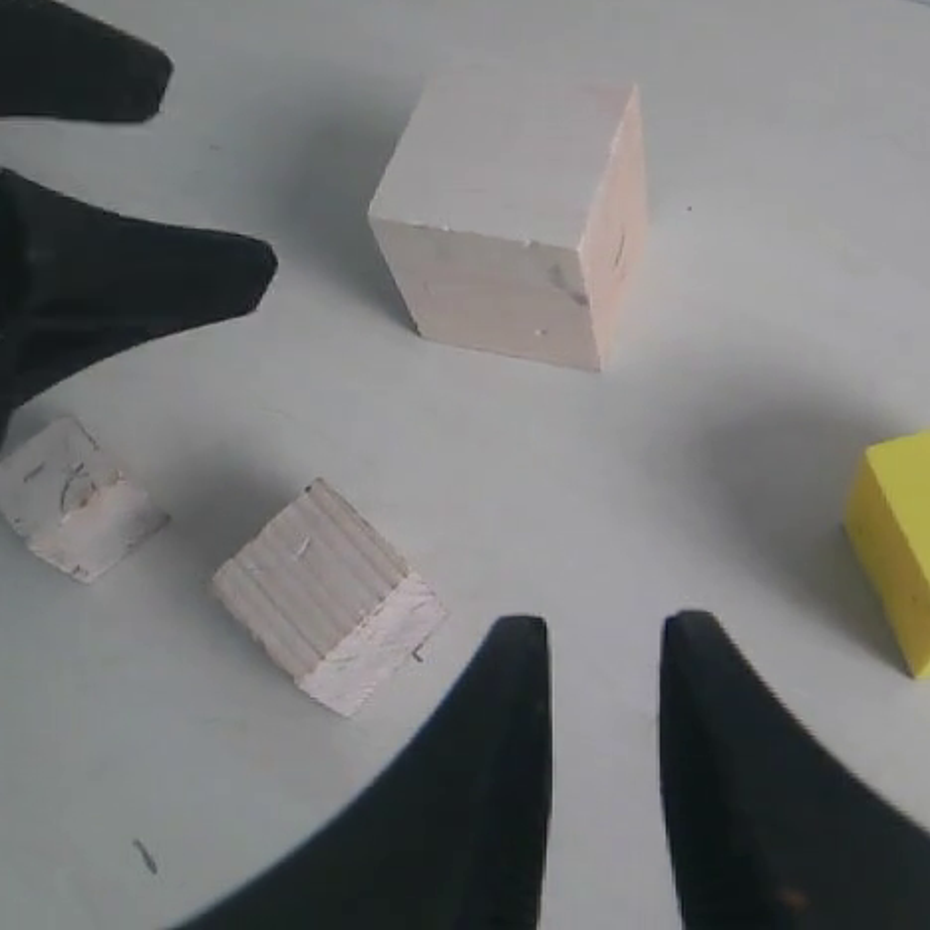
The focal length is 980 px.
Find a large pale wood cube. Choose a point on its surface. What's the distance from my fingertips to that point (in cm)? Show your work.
Where the fingertips would meet: pixel (605, 688), depth ≈ 12.0 cm
Large pale wood cube: pixel (509, 209), depth ≈ 34.0 cm
Forward = object depth − fingertip depth = 34.0 − 12.0 = 22.0 cm
Right of the fingertips ≈ -3.0 cm
Down from the fingertips ≈ -10.4 cm
Straight-line distance = √(forward² + right² + down²) = √(22.0² + (-3.0)² + (-10.4)²) = 24.5 cm
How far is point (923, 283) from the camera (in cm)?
40.6
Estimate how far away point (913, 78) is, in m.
0.46
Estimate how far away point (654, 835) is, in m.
0.32
